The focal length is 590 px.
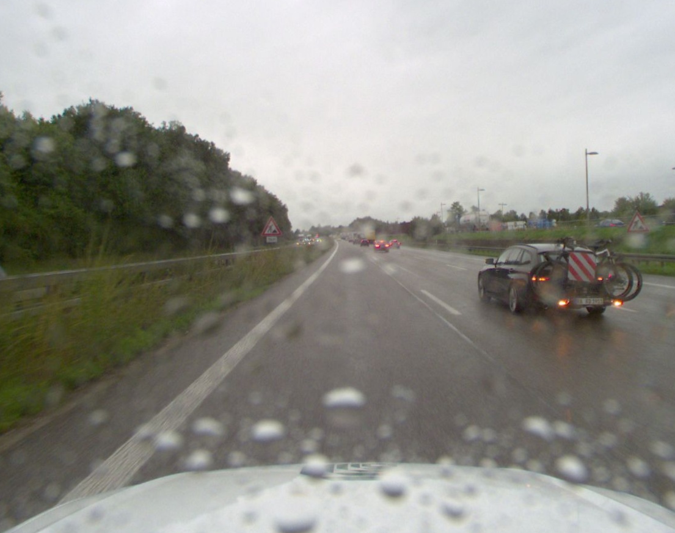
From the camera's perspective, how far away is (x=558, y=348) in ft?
27.3

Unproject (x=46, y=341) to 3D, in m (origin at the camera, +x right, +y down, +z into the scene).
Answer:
(-3.25, 0.82, 6.67)

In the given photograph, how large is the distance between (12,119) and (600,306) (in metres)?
63.4

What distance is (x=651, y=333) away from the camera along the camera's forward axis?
9.35 metres

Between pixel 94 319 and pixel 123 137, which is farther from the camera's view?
pixel 123 137

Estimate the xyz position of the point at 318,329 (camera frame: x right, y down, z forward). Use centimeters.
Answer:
(-34, 106, 1032)

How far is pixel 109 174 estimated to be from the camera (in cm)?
6807

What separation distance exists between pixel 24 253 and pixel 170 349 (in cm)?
4333

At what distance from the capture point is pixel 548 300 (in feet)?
33.9

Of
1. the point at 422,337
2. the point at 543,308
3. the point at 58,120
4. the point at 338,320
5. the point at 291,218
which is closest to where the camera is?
the point at 422,337

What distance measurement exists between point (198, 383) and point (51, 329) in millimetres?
1739

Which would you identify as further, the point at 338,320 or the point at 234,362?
the point at 338,320

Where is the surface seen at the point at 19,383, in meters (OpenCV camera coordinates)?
(-3.20, 1.15, 6.02)

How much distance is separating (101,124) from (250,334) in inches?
2788

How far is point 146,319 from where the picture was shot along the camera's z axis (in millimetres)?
9822

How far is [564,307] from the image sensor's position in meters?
9.85

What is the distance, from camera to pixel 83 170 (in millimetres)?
63816

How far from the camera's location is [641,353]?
7.71m

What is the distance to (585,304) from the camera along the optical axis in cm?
968

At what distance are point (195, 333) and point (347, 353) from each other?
3501 mm

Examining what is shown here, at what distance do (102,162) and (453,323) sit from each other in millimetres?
65712

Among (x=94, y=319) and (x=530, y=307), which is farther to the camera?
(x=530, y=307)

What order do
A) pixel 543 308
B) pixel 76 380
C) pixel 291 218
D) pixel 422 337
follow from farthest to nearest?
1. pixel 291 218
2. pixel 543 308
3. pixel 422 337
4. pixel 76 380
